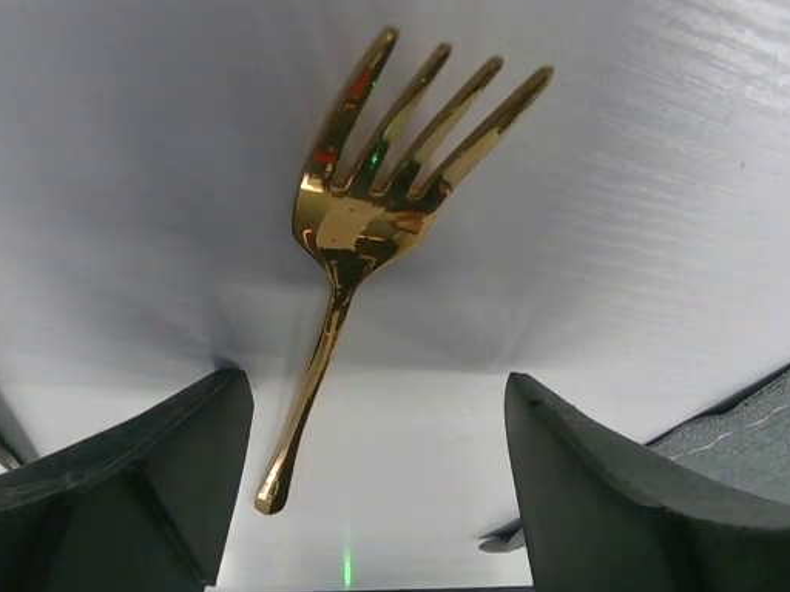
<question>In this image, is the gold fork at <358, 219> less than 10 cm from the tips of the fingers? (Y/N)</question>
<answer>Y</answer>
